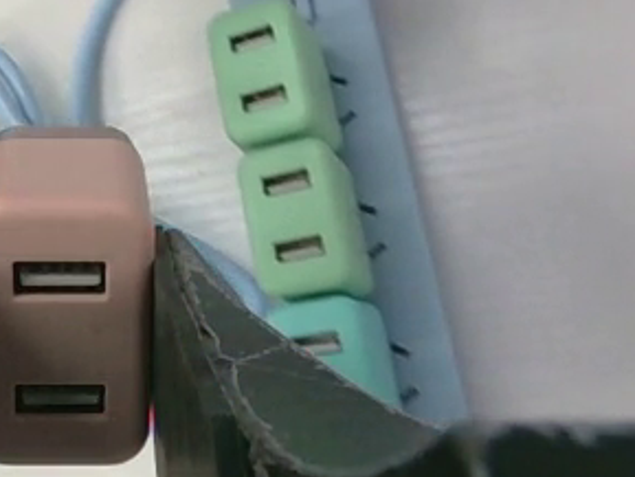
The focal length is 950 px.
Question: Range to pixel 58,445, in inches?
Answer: 5.2 in from the camera.

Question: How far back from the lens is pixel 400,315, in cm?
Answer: That's 29.2 cm.

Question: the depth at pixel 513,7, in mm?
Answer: Its depth is about 326 mm.

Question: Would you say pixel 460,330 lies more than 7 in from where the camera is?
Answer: yes

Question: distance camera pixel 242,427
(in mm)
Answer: I'd estimate 77 mm.

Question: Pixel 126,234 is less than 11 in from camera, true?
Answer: yes

